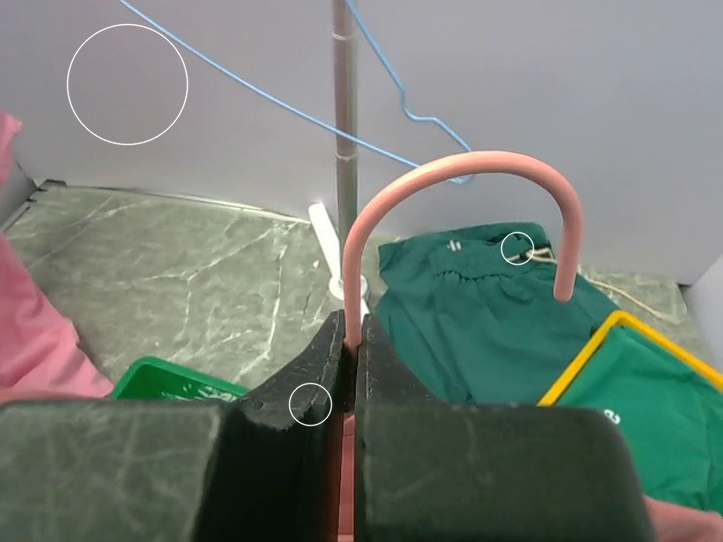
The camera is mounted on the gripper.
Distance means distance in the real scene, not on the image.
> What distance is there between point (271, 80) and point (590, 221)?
About 0.527 metres.
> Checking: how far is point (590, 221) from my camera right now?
Point (590, 221) sits about 0.695 metres away.
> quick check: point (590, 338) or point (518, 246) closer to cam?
Point (590, 338) is closer to the camera.
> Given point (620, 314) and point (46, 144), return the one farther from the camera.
My answer is point (46, 144).
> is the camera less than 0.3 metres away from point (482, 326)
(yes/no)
No.
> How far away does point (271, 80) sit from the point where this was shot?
Approximately 0.624 metres.
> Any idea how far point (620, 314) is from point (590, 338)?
Roughly 0.059 metres in a straight line.
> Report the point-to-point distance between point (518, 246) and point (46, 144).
Looks like 0.816 metres.
